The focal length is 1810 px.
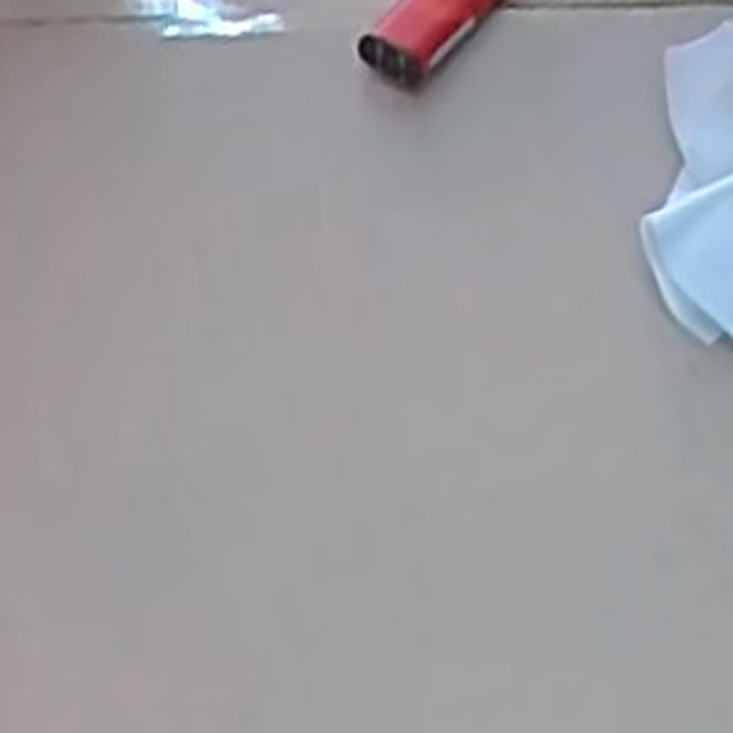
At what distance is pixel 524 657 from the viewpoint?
34.4 cm

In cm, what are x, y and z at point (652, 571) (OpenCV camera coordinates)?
(5.7, 4.0, 35.9)

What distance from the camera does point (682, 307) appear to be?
1.304ft

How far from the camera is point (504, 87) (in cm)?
44.5

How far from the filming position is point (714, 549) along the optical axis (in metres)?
0.36

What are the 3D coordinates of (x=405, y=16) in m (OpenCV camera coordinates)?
(0.010, -0.085, 0.433)

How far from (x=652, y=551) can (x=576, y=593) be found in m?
0.02

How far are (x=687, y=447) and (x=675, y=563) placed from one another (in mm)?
31

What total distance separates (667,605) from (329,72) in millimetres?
163

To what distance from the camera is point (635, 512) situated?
0.37m

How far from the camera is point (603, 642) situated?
34.7 centimetres

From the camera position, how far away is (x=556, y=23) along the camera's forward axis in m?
0.47

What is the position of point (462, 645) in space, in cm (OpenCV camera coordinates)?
(1.8, 5.2, 34.3)

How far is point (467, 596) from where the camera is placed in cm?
34.8

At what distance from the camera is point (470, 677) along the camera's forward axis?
0.34 meters
